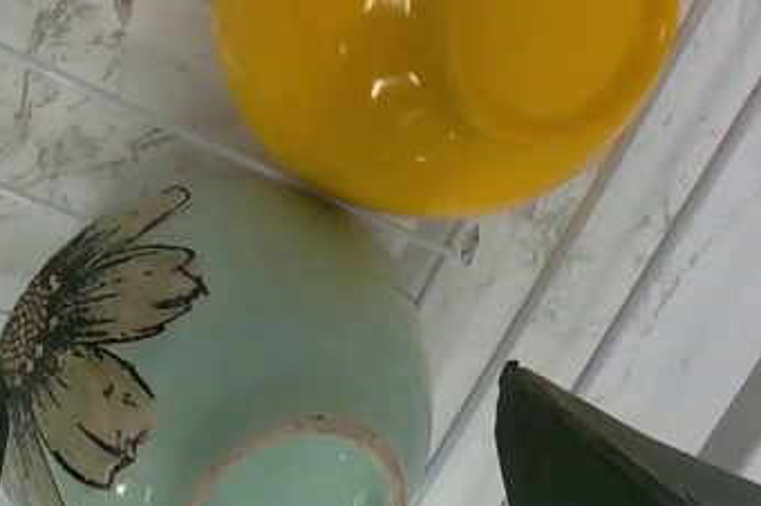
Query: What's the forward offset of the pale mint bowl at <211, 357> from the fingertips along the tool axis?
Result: About 24 mm along the axis.
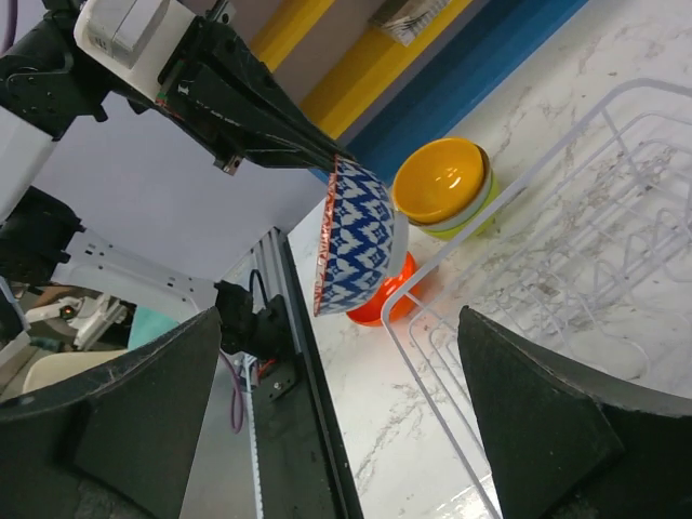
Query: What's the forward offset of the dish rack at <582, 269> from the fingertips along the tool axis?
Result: About 183 mm along the axis.
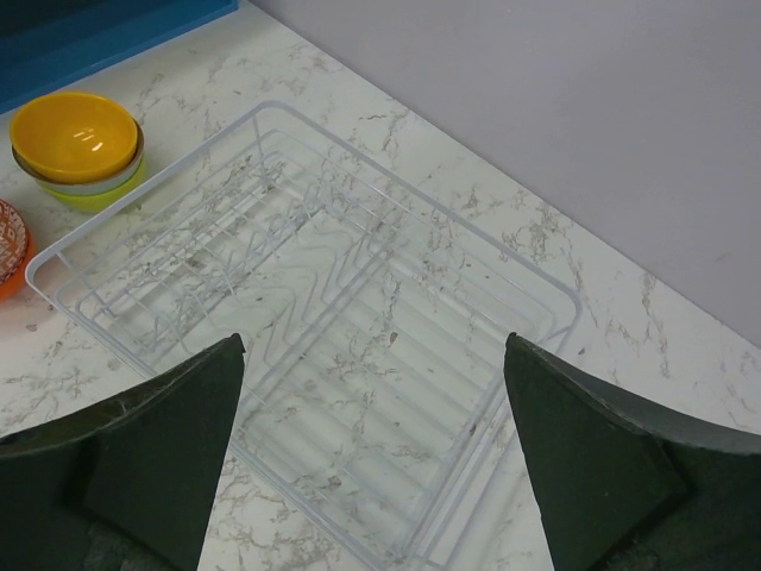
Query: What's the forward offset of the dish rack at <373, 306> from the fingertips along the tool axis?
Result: About 249 mm along the axis.
